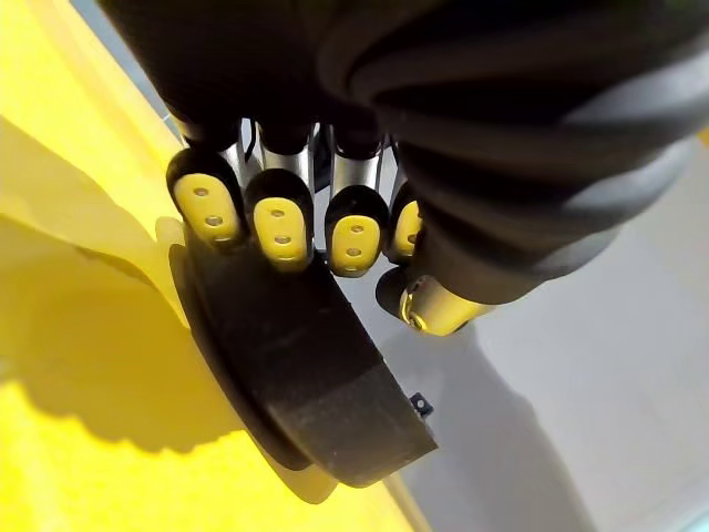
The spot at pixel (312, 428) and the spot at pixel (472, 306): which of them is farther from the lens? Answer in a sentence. Between the spot at pixel (312, 428) and the spot at pixel (472, 306), the more distant from the lens is the spot at pixel (312, 428).
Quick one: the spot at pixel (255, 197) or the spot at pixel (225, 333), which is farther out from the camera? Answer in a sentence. Measured from the camera, the farther of the spot at pixel (225, 333) and the spot at pixel (255, 197) is the spot at pixel (225, 333).
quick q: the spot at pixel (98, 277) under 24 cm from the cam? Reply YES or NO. YES.
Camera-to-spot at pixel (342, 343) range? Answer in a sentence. The spot at pixel (342, 343) is at a depth of 12.0 cm.
